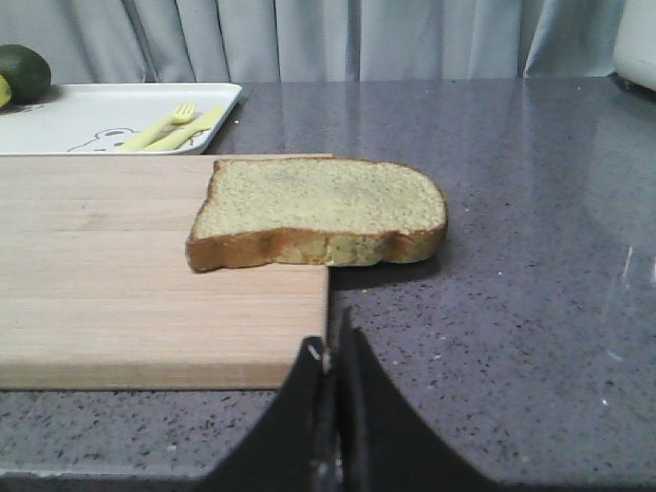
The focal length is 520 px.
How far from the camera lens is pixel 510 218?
0.348 m

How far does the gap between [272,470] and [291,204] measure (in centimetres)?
23.1

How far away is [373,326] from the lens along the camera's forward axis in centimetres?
25.0

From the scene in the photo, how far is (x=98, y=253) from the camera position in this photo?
280 millimetres

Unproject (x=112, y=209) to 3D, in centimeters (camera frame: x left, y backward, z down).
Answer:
(13.6, -32.9, -2.3)

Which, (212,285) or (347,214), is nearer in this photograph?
(212,285)

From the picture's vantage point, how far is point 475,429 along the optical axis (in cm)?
19.6

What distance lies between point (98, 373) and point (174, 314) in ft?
0.126

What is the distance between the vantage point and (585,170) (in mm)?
420

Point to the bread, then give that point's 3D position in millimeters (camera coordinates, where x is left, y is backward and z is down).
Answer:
(321, 212), at (3, -283, -18)

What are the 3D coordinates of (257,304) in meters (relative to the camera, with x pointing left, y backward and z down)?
(0.032, -0.239, 0.027)

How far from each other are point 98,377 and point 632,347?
22.7 centimetres

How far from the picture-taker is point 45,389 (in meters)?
0.215

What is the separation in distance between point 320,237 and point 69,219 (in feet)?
0.538

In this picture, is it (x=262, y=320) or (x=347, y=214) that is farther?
(x=347, y=214)

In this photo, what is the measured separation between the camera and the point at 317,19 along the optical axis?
68.5cm

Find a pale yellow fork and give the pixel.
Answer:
(160, 128)

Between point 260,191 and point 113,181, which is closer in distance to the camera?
point 260,191

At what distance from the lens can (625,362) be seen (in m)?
0.225
